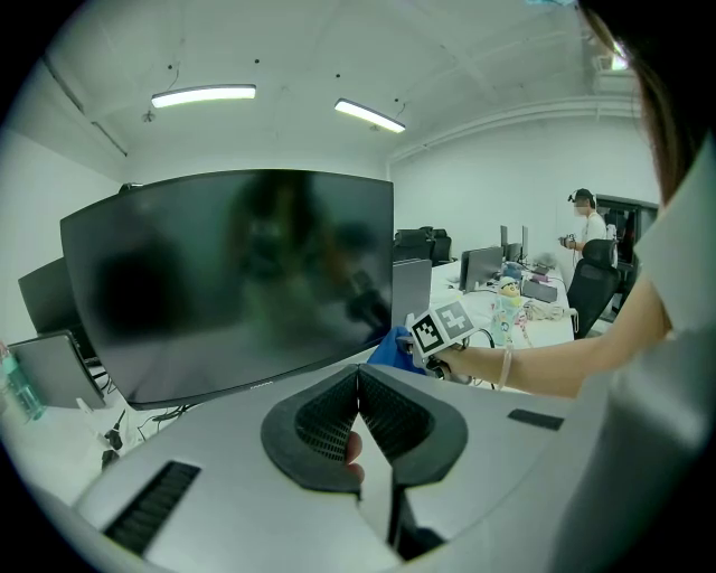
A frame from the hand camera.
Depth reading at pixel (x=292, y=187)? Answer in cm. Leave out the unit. 22.1
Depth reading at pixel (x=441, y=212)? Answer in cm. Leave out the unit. 274.3
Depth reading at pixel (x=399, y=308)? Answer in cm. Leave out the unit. 57.2
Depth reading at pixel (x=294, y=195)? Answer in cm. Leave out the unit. 22.6
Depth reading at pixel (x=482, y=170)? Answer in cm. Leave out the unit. 196.8
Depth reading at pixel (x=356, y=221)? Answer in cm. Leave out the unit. 28.7
